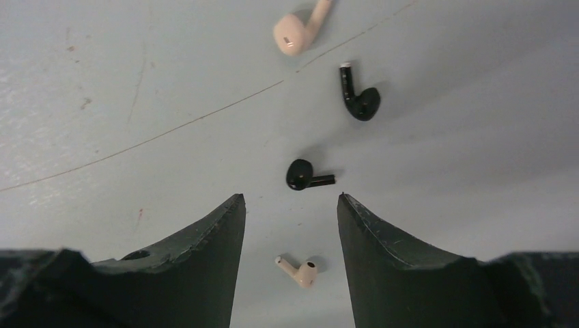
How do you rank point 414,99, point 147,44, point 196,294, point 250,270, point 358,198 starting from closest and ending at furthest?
point 196,294 < point 147,44 < point 414,99 < point 358,198 < point 250,270

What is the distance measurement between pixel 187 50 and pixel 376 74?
9.7 centimetres

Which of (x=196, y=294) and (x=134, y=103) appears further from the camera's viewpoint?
(x=134, y=103)

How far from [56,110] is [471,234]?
0.273 meters

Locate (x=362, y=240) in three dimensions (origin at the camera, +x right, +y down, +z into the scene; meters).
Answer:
(0.023, 0.024, 0.095)

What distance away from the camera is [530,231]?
0.715 ft

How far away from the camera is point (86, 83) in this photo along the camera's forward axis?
0.145 metres

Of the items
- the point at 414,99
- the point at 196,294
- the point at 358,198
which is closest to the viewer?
the point at 196,294

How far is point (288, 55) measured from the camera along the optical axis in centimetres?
14.8

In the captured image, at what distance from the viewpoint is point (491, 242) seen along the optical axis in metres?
0.220

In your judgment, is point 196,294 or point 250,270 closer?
point 196,294

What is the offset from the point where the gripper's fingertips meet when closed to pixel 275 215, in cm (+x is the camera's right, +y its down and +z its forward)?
(-1.0, 1.5, 4.2)

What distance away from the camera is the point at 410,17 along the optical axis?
144 millimetres

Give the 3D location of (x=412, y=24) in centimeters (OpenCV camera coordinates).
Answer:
(6.0, -7.0, 14.6)

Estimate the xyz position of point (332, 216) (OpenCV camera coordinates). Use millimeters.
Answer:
(27, 34, 196)

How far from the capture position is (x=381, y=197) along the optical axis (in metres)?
0.192

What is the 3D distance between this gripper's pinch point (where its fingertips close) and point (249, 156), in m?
0.039

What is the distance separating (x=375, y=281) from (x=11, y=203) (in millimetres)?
210

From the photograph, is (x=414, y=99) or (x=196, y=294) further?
(x=414, y=99)

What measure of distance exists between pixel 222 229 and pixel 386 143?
11.6cm

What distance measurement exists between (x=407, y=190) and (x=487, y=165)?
53mm

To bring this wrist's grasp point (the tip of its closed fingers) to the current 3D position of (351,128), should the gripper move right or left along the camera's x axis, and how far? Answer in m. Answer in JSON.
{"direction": "right", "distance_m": 0.035}

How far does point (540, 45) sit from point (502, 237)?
0.136 m

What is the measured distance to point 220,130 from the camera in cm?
16.2

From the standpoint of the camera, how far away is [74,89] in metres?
0.146

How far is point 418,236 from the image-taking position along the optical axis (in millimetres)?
210

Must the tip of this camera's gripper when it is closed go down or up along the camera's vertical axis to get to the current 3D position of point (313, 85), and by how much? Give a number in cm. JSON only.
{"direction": "up", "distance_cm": 6.0}
